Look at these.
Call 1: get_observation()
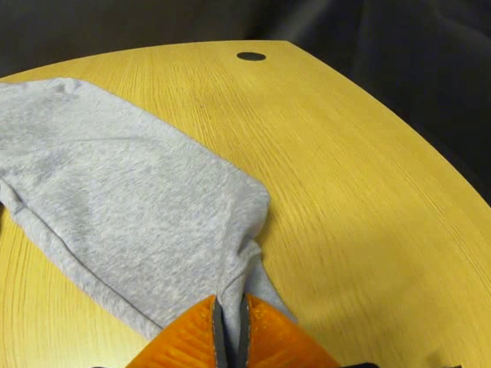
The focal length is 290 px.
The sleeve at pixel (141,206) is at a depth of 20 cm.
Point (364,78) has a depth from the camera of 69 cm.
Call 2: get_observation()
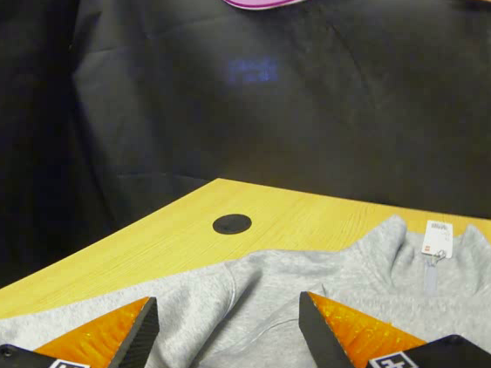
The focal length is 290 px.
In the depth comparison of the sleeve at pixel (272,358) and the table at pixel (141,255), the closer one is the sleeve.
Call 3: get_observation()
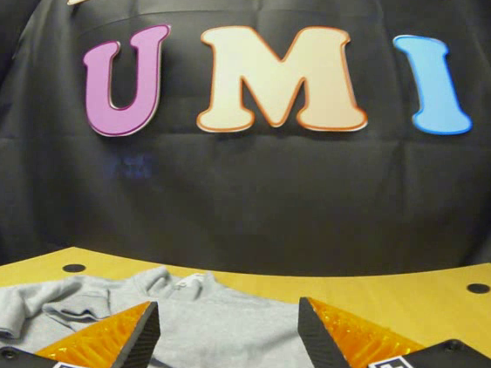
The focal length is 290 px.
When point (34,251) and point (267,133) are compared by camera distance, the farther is point (34,251).
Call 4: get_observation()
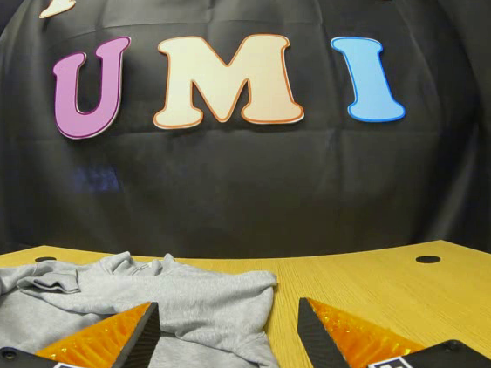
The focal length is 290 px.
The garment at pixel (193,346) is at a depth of 24 cm.
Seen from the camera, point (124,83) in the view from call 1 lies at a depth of 39 cm.
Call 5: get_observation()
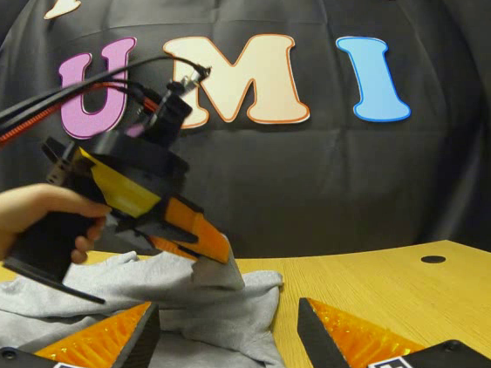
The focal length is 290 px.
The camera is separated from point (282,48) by 66 cm.
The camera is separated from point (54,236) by 18 cm.
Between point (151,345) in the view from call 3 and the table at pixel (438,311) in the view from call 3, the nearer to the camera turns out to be point (151,345) in the view from call 3.
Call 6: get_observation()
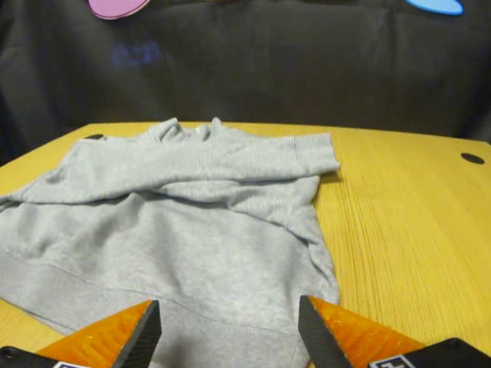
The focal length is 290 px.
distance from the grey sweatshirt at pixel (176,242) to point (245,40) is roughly 53 cm
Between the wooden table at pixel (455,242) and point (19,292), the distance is 43 cm.
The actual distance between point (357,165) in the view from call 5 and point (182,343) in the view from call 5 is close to 57 cm.
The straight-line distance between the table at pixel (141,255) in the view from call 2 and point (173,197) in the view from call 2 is 36 cm.
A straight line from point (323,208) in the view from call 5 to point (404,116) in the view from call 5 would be 36 cm long.
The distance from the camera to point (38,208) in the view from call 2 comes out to 65 cm.
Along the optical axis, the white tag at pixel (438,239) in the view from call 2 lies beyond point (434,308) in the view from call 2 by 10 cm.
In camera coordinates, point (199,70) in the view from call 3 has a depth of 61 cm.
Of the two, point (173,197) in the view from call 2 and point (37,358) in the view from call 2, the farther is point (173,197) in the view from call 2.
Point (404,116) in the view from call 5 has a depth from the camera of 64 cm.
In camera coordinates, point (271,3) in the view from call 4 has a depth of 67 cm.
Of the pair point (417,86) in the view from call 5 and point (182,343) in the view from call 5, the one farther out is point (417,86) in the view from call 5.
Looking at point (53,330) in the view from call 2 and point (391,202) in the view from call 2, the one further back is point (391,202) in the view from call 2.
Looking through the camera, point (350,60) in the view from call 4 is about 65 cm away.
